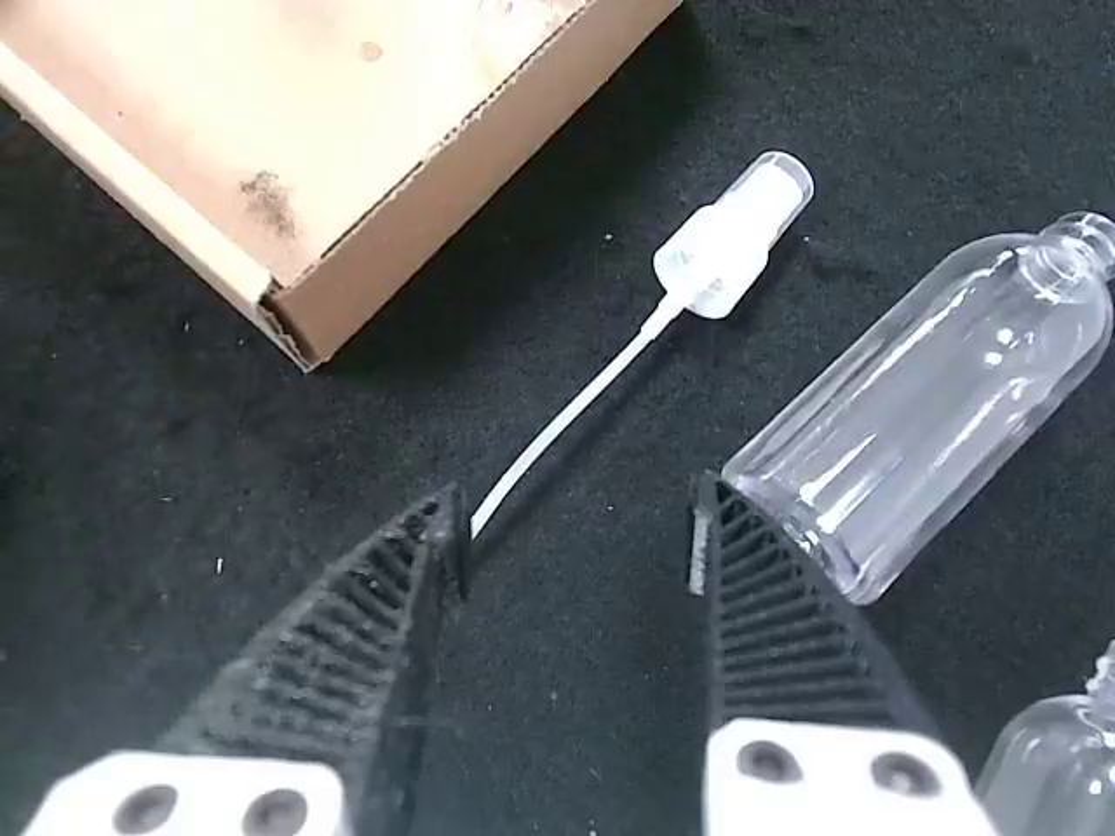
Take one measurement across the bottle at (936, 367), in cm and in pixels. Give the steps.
Actual span ≈ 4.3 cm
Opposite edges: (884, 317), (1019, 446)
Span in pixels = √((1019 − 884)² + (446 − 317)²) = 187 px
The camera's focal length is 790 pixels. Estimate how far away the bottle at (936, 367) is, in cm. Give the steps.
Distance = focal length × actual span / span in pixels = 790 × 4.3 / 187 = 18.2 cm
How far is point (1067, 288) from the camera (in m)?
0.185
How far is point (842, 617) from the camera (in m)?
0.101
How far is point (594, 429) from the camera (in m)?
0.194
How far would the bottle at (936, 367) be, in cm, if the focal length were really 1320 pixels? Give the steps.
Distance = focal length × actual span / span in pixels = 1320 × 4.3 / 187 = 30.4 cm
